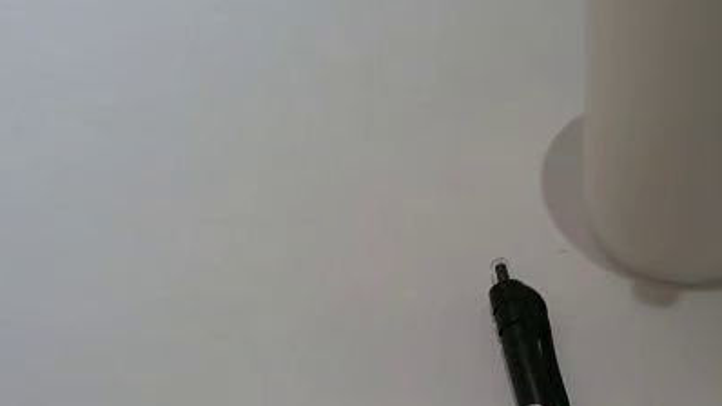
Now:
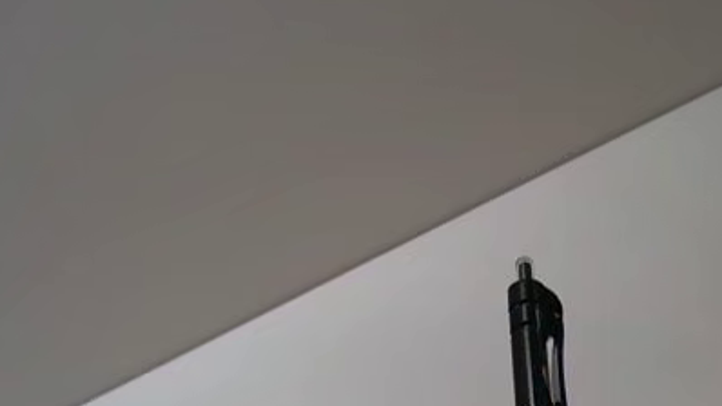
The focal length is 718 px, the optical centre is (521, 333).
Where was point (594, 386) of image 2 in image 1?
[345, 142]
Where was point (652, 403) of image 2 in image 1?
[423, 167]
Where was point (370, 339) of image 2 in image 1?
[10, 57]
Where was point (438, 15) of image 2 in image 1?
out of view
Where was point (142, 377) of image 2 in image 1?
out of view
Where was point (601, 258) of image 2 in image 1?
out of view
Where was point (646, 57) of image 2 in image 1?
out of view
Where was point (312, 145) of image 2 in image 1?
out of view
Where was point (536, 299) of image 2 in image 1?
moved
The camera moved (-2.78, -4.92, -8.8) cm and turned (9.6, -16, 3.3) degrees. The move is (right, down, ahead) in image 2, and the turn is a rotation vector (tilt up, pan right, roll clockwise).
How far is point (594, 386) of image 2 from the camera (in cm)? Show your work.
In image 1: (345, 142)
Lens distortion: small
With the camera's turn undone = (345, 142) rotated by (-9.6, 16, -3.3) degrees = (545, 275)
Disparity in y = 275 − 386 = -111 px
Pixels from centre = 275 − 333 = -58 px
Depth = (focal length × move down − pixels from centre × move ahead) / disparity = (718 × (-4.92) − (-58) × (-8.8)) / (-111) = (-3532.56 − 510.4) / (-111) = -4042.96 / (-111) = 36.4 cm
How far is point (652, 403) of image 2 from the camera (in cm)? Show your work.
In image 1: (423, 167)
Lens distortion: small
With the camera's turn undone = (423, 167) rotated by (-9.6, 16, -3.3) degrees = (619, 291)
Disparity in y = 291 − 403 = -112 px
Pixels from centre = 291 − 333 = -42 px
Depth = (focal length × move down − pixels from centre × move ahead) / disparity = (718 × (-4.92) − (-42) × (-8.8)) / (-112) = (-3532.56 − 369.6) / (-112) = -3902.16 / (-112) = 34.8 cm
